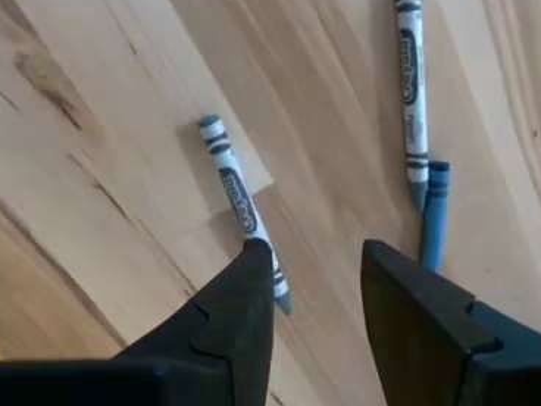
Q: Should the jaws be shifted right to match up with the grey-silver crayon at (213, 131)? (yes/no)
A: No.
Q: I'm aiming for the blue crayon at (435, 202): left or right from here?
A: Right.
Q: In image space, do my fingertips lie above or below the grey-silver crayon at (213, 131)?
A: Below.
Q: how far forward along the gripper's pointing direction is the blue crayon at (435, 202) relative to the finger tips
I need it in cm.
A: 8.7 centimeters.
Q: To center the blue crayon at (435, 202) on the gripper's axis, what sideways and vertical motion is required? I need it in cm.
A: 5.4 centimeters to the right, 2.4 centimeters down.
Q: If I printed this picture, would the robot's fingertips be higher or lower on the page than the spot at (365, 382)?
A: Higher.
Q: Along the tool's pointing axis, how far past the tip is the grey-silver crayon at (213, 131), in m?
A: 0.074 meters.
